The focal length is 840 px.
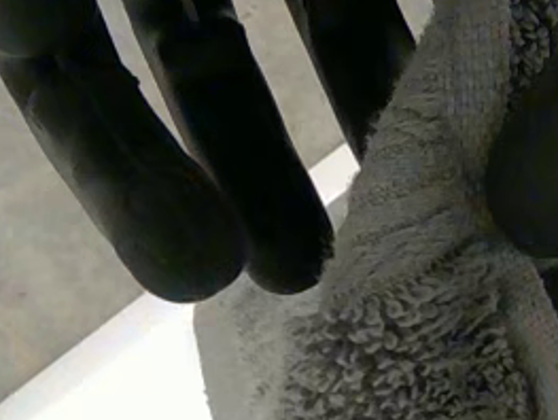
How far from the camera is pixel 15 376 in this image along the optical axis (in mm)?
692

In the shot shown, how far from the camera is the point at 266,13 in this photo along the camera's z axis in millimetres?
668

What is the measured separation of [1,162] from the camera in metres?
0.668

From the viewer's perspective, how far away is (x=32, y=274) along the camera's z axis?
68.2cm

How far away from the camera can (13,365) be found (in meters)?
0.691

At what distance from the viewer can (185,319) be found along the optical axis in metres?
0.532

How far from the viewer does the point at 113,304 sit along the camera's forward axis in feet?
2.260
